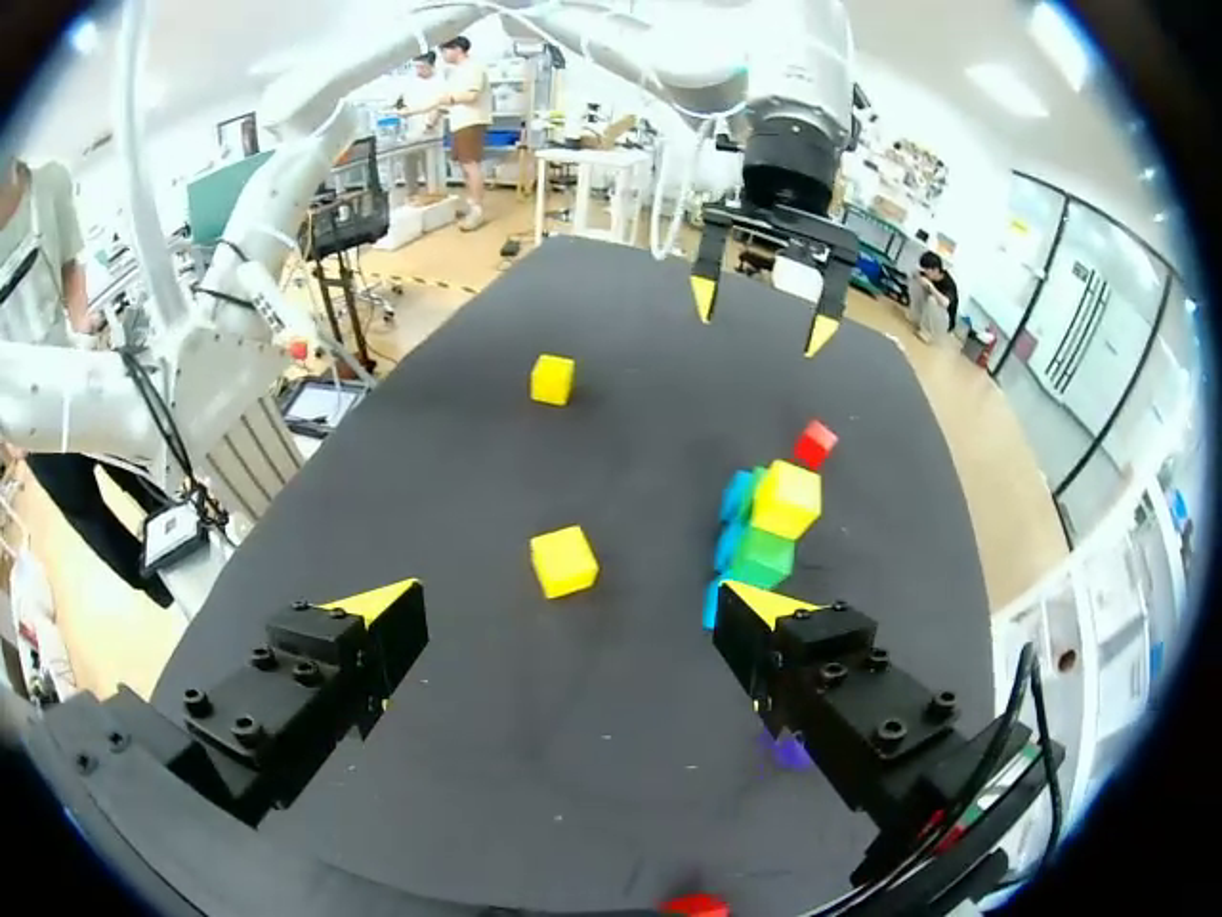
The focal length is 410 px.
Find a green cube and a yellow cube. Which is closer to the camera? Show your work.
Green cube: at (760, 562), depth ≈ 20.3 cm
Yellow cube: at (562, 554), depth ≈ 22.9 cm
Comparison: 20.3 < 22.9
Closer: green cube
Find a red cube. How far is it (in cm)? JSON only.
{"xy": [816, 440], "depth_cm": 32.2}
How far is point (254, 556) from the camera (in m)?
0.22
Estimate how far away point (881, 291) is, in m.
3.10
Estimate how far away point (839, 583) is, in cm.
25.6
